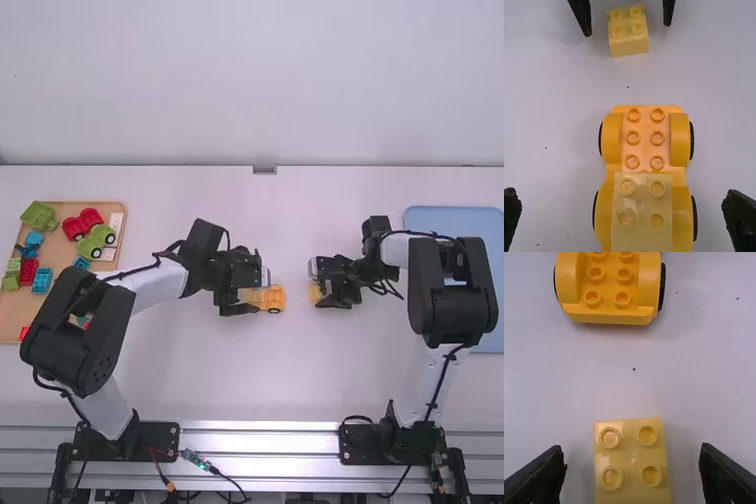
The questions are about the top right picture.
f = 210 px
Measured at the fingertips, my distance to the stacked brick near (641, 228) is 2.7 cm.
